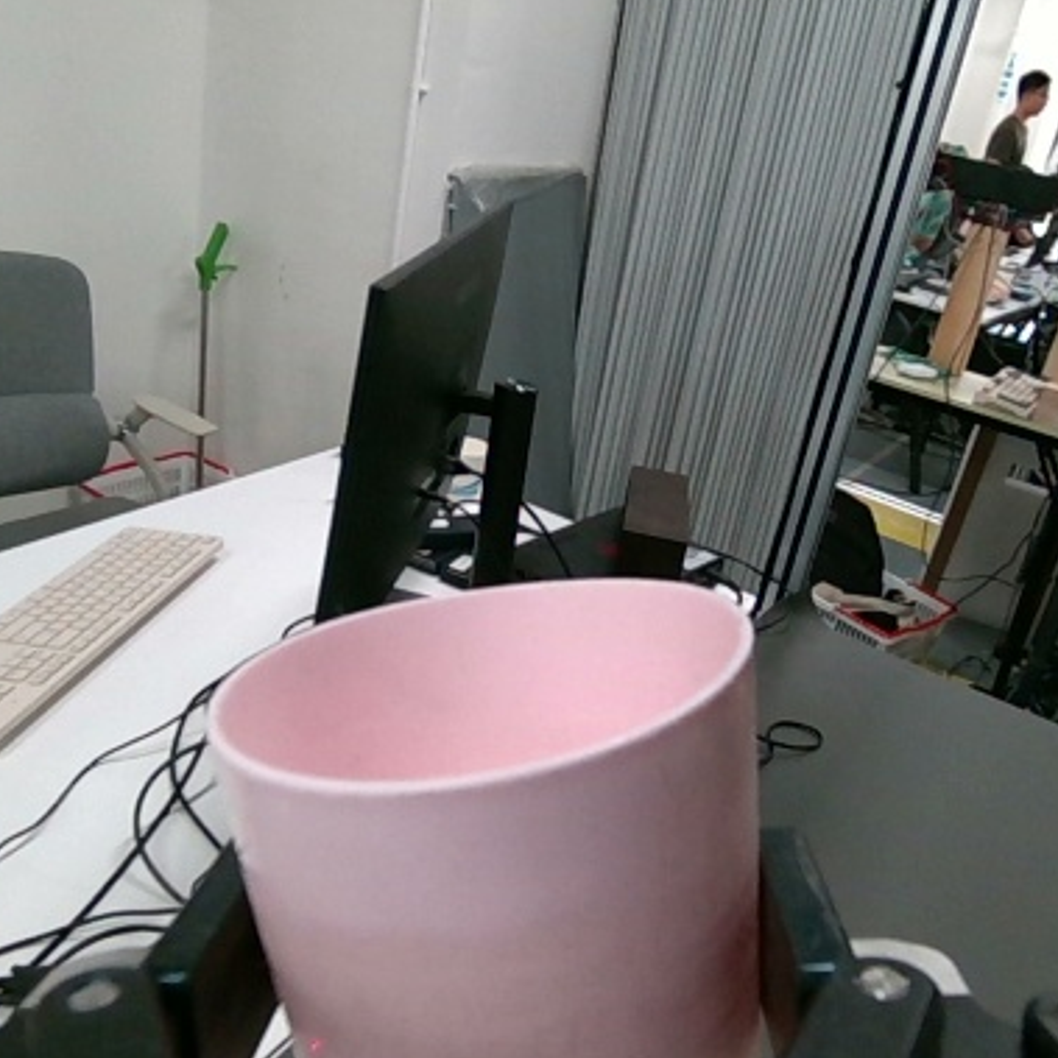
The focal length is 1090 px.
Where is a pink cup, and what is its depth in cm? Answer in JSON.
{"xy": [492, 788], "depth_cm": 10.9}
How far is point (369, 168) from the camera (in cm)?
232.6
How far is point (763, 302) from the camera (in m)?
2.516
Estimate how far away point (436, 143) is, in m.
2.243
